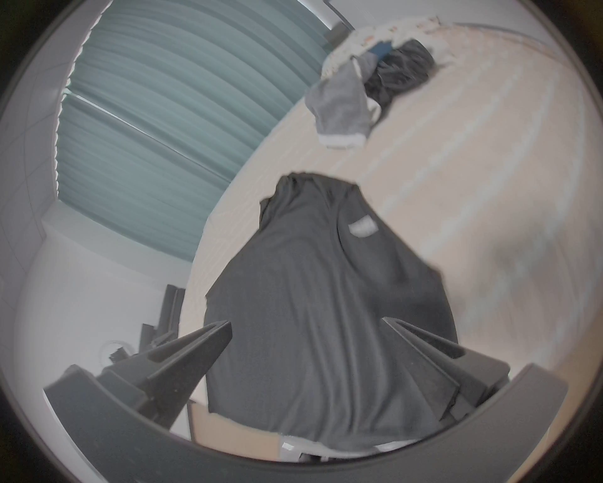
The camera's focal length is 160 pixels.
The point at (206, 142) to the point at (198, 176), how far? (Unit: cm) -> Close to 36.1 centimetres.
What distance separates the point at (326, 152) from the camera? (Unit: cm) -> 35.8 centimetres.
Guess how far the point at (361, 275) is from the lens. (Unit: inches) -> Depth: 7.1 inches.
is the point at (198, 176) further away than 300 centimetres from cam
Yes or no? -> no
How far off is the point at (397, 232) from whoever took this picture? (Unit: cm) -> Around 17.2 centimetres.
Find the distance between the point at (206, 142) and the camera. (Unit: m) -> I'd say 1.212 metres.
